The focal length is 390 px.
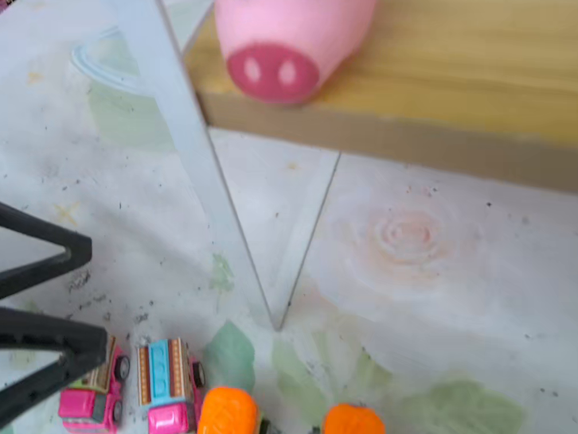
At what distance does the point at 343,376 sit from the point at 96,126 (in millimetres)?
275

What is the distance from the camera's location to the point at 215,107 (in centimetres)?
9.0

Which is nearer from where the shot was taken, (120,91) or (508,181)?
(508,181)

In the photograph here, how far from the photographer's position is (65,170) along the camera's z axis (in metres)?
0.298

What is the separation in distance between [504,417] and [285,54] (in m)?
0.200

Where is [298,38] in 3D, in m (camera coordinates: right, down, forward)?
(0.001, -0.028, 0.068)

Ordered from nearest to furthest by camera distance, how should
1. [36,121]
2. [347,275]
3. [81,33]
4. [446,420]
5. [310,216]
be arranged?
[446,420]
[347,275]
[310,216]
[36,121]
[81,33]

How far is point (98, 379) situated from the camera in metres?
0.183

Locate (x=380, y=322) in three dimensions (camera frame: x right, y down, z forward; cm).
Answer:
(4.8, 5.6, 22.4)

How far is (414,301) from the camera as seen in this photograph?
0.752 feet

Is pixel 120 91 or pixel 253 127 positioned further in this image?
pixel 120 91

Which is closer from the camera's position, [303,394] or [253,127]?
[253,127]

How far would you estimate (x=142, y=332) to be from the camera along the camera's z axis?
0.740 ft

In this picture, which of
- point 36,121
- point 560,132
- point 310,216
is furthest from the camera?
point 36,121

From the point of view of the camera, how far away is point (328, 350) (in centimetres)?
21.7

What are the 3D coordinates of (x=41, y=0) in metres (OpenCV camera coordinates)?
(-0.307, -0.252, 0.442)

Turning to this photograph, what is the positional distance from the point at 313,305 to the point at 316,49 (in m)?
0.178

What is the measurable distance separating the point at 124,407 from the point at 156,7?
20.7 centimetres

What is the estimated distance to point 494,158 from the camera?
7.7 centimetres

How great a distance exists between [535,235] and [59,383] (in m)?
0.254

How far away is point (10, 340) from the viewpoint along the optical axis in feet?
0.374

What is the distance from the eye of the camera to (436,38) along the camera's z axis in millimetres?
88

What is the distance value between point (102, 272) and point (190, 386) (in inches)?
4.33
